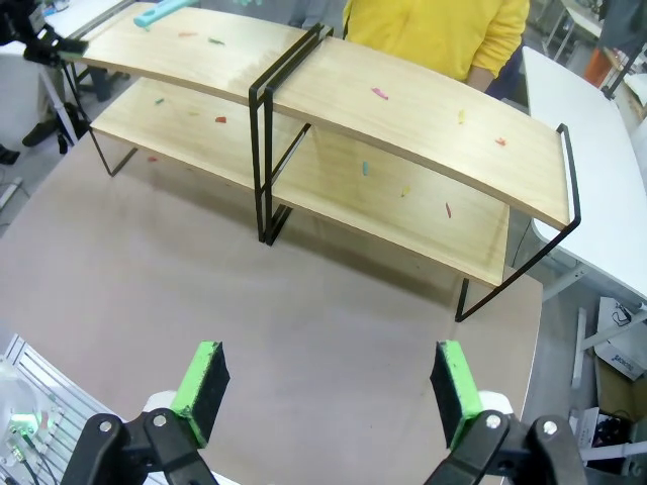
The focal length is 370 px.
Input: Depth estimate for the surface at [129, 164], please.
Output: About 753 millimetres.
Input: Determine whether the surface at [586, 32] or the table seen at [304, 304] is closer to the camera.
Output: The table seen at [304, 304].
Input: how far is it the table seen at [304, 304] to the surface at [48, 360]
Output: About 515 millimetres.
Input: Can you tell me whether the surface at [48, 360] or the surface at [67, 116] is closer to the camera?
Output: The surface at [48, 360].
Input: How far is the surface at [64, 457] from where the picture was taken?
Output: About 549 millimetres.
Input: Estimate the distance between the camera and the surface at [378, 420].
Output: About 567 millimetres.
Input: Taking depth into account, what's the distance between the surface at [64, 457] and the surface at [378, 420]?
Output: About 675 millimetres.
